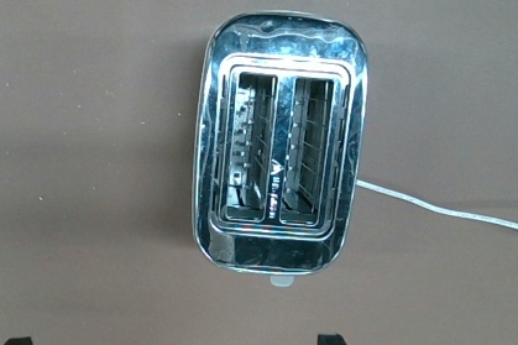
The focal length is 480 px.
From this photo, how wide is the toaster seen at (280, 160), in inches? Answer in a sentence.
The toaster seen at (280, 160) has a width of 6.0 in.
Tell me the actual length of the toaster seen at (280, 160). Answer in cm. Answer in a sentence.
End to end, the toaster seen at (280, 160) spans about 24.6 cm.
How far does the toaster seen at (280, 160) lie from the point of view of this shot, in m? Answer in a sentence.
The toaster seen at (280, 160) lies at roughly 0.452 m from the camera.
